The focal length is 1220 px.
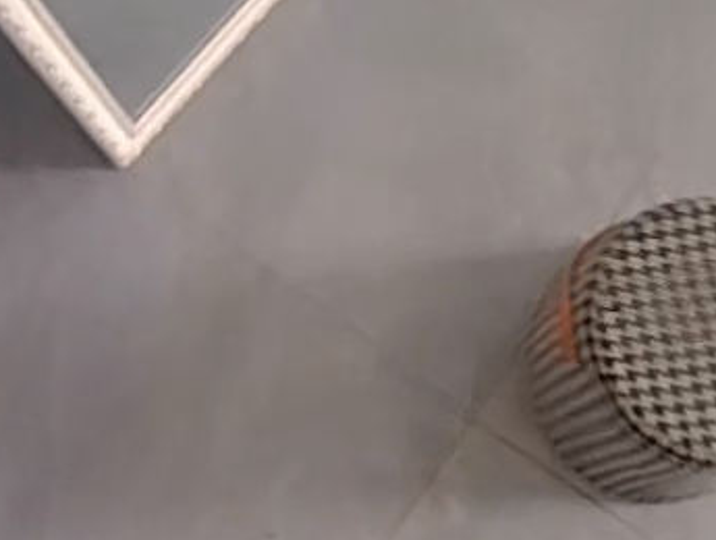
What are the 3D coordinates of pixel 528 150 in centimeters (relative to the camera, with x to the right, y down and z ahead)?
(18.8, -13.2, 134.2)

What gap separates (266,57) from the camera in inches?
54.85

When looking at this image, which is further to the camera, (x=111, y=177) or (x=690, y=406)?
(x=111, y=177)

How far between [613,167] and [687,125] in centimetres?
10.5

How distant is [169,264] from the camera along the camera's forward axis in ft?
4.476

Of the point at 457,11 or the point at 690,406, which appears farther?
the point at 457,11

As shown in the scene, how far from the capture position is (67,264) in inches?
54.22

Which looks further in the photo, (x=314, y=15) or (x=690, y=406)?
(x=314, y=15)

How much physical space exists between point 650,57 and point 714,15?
0.125m

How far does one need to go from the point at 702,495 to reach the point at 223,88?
68.8cm

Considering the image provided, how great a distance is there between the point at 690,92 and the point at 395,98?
1.100ft

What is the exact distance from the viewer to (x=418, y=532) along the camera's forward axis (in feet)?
4.213

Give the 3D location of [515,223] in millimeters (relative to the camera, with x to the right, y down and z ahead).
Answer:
(172, -51, 1322)

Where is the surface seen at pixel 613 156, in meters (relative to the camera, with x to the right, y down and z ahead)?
(0.280, -0.124, 1.330)

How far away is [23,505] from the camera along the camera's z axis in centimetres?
133.1

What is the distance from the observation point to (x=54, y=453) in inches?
52.90

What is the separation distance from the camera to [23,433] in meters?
1.346

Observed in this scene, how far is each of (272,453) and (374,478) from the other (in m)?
0.112

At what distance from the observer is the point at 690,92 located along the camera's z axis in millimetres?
1368

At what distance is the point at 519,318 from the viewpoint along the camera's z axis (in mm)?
1311

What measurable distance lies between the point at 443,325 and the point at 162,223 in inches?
13.12
